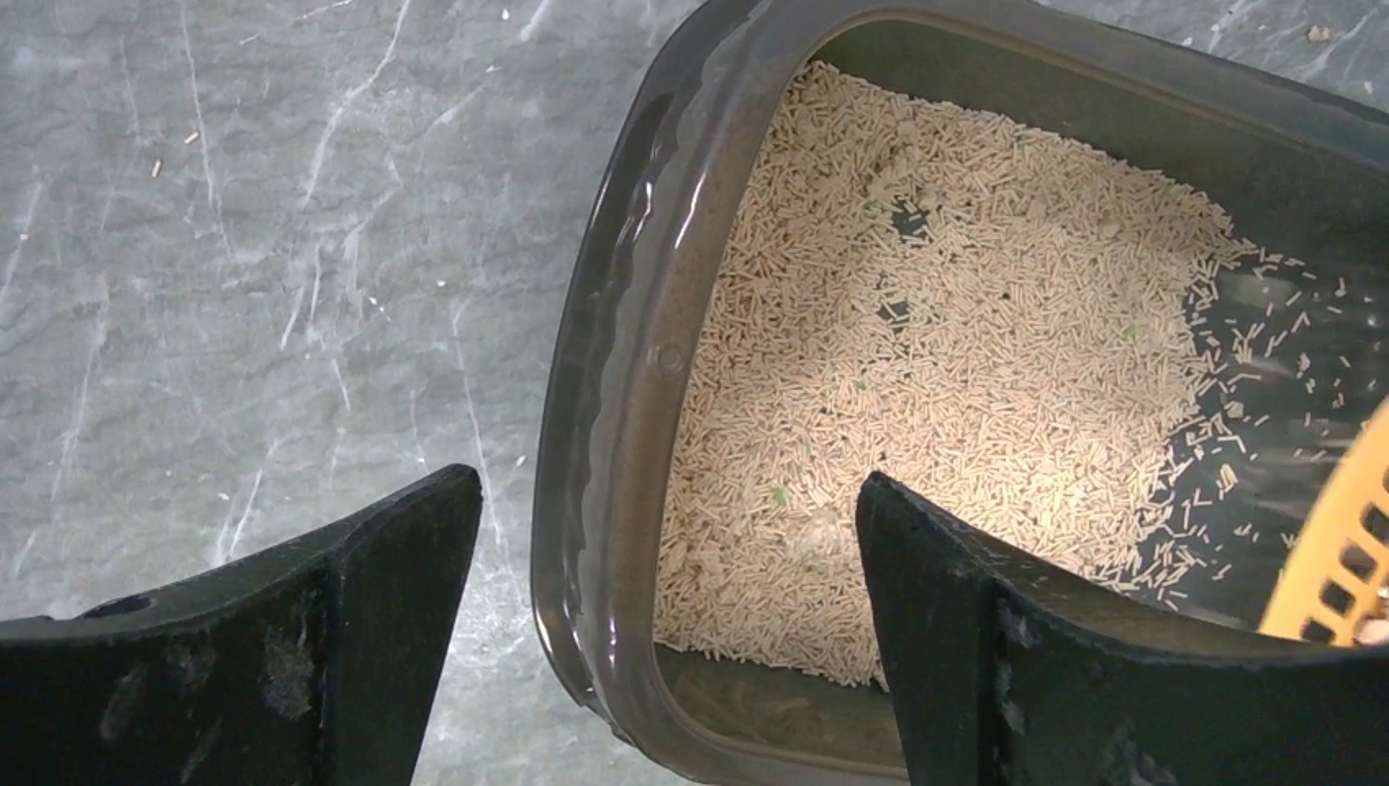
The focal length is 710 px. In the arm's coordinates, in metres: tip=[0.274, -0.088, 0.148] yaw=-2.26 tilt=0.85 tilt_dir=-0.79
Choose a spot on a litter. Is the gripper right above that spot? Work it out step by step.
Litter: at (967, 311)
Going straight down, the gripper lands at: (656, 464)
Offset right in the image ≈ 0.127 m
Offset up in the image ≈ 0.047 m
Image right, in the arm's axes = (cos(yaw), sin(yaw)) = (cos(-2.26), sin(-2.26)) = (-0.636, -0.772)
Image up, in the arm's axes = (-sin(yaw), cos(yaw)) = (0.772, -0.636)
Move = offset right · image right + offset up · image up = 0.127 · (-0.636, -0.772) + 0.047 · (0.772, -0.636) = (-0.044, -0.128) m
Goal = tip + move = (0.274, -0.088) + (-0.044, -0.128) = (0.230, -0.216) m
Distance to move = √((-0.044)² + (-0.128)²) = 0.135 m
Lined up (within 0.02 m)? 0.135 ≥ 0.02, so no
